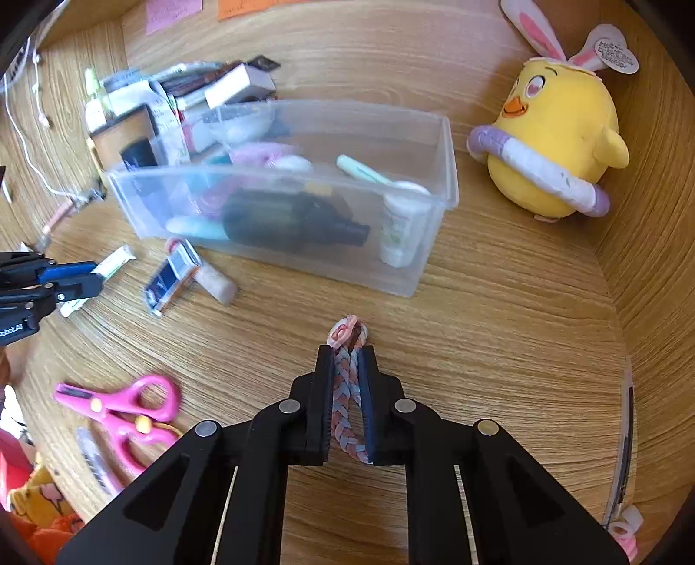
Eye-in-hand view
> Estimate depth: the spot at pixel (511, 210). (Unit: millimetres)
227 millimetres
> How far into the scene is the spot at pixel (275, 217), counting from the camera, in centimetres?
14.2 centimetres
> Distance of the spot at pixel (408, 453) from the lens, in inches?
2.5 inches
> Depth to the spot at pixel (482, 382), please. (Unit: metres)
0.126 metres
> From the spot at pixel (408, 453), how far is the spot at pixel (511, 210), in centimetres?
25.7 centimetres
